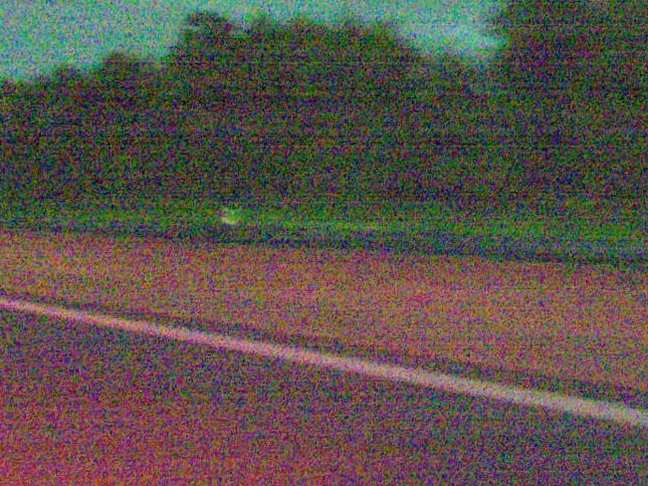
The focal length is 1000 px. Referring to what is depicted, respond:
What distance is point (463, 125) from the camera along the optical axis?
137ft

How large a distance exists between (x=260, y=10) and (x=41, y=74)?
81.1ft

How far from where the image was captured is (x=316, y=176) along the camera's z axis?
5028 centimetres

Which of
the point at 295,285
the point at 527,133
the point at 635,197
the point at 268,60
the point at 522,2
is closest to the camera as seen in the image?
the point at 295,285

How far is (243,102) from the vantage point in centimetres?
5255

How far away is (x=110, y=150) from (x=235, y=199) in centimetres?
1414

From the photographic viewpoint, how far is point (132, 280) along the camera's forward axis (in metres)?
12.4

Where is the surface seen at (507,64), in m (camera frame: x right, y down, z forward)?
(7.38, -7.01, 39.85)

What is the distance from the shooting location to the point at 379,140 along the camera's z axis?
4595 centimetres

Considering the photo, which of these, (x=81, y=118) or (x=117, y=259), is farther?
(x=81, y=118)

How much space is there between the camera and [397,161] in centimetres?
4515

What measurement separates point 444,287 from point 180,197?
53233mm

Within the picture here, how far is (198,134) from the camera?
5823 centimetres

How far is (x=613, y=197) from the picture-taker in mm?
35973

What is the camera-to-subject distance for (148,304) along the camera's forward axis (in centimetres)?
1182

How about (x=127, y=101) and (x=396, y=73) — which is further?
(x=127, y=101)

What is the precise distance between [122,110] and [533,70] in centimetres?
3366

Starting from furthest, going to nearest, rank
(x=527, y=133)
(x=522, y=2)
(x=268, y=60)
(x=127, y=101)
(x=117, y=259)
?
1. (x=127, y=101)
2. (x=268, y=60)
3. (x=527, y=133)
4. (x=522, y=2)
5. (x=117, y=259)

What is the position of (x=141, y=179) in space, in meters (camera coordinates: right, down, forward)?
(-10.65, -3.85, 64.20)

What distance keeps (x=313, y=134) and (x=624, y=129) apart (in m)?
20.7

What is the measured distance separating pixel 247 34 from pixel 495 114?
20.0 m

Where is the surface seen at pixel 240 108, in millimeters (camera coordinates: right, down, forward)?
(-4241, -6957, 55321)

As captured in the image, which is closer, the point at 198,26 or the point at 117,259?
the point at 117,259
